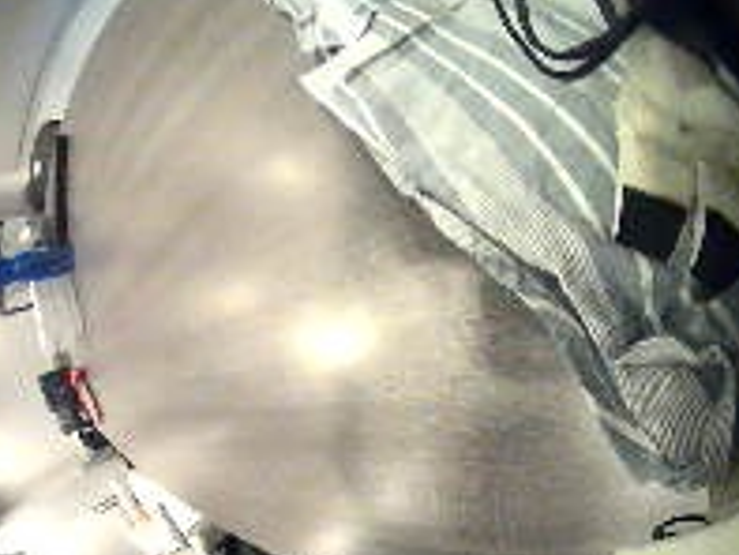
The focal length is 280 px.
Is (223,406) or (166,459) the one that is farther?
(166,459)

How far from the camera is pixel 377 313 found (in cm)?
16.2

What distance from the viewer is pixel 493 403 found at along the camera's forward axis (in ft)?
0.445

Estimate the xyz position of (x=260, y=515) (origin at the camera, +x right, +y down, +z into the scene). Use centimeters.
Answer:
(-12.1, 27.0, 22.8)

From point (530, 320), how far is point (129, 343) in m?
0.488

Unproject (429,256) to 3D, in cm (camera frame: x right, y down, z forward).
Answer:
(3.1, -1.1, 14.9)

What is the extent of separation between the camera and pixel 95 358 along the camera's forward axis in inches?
17.72

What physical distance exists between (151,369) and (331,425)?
297 mm

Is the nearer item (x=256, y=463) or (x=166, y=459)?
(x=256, y=463)

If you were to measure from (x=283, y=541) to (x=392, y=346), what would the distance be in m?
0.288

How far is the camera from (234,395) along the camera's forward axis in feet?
0.729

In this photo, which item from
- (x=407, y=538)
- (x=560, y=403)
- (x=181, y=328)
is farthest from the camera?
(x=181, y=328)

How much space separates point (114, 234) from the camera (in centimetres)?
31.7

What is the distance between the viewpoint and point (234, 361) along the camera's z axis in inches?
8.58

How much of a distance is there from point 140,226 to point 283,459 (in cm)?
31.1

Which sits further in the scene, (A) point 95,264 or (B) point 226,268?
(A) point 95,264

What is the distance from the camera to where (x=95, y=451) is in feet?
7.803

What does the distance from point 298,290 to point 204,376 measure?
0.158 metres

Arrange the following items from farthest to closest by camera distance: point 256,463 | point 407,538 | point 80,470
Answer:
point 80,470
point 256,463
point 407,538

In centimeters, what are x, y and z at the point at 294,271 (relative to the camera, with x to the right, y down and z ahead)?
(-4.9, -0.5, 18.4)

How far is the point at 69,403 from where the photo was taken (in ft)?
6.292

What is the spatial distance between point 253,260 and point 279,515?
0.263m

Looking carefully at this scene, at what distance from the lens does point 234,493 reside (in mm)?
245
